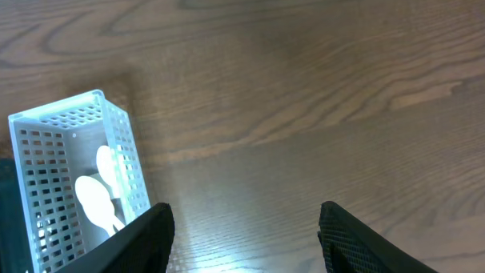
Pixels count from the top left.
1. In order to align with the white basket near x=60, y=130, should the arm translate left or right? Return JSON.
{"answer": "left"}
2. Check whether the white spoon near x=92, y=193 sits less than 30 centimeters away from the jaw tips. Return JSON.
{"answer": false}
3. tcp to the white basket along the approach axis, how far
In cm, please. Return JSON.
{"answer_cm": 28.1}
